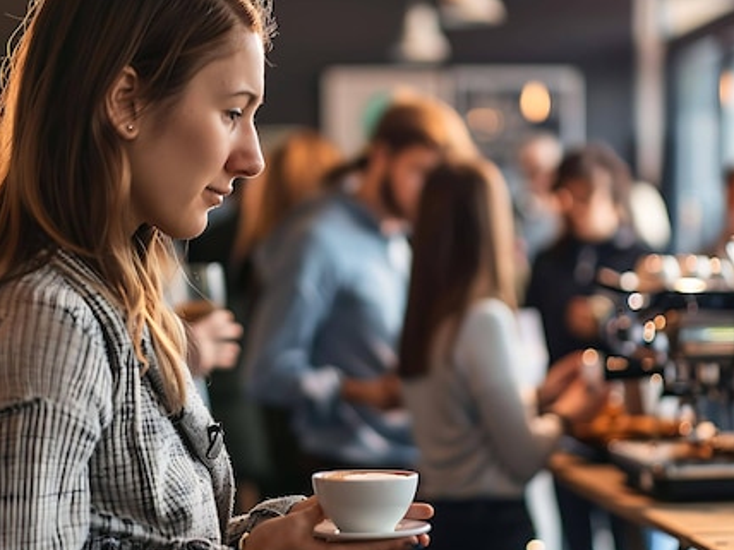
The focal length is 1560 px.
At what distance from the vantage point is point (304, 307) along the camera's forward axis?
4.68m

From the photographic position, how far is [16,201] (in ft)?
5.26

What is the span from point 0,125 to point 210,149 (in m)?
0.28

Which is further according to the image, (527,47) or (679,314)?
(527,47)

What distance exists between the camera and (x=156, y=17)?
1.61 m

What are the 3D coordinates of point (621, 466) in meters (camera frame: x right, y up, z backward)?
(0.60, -0.45, -3.69)

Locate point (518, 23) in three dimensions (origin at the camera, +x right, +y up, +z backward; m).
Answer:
(1.07, 1.77, -10.98)

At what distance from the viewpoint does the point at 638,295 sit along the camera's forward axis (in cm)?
385

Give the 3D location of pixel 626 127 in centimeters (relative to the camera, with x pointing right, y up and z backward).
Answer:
(182, 104, -1094)

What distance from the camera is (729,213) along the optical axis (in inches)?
258

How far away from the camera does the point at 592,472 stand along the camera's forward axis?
397cm

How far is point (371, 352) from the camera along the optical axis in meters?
4.75

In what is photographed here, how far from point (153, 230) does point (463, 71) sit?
9.41 m

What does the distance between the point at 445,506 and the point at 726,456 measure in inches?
31.4

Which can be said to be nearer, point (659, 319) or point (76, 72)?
point (76, 72)

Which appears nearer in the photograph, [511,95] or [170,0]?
[170,0]

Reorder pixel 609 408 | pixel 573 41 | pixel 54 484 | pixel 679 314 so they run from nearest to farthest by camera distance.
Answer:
pixel 54 484
pixel 679 314
pixel 609 408
pixel 573 41

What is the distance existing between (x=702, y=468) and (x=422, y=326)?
0.90 m

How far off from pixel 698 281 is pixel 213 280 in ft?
3.83

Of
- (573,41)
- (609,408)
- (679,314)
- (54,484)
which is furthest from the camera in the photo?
(573,41)

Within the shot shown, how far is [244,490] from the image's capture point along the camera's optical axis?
7239mm

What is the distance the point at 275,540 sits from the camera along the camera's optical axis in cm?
163

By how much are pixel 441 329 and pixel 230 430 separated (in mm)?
1964
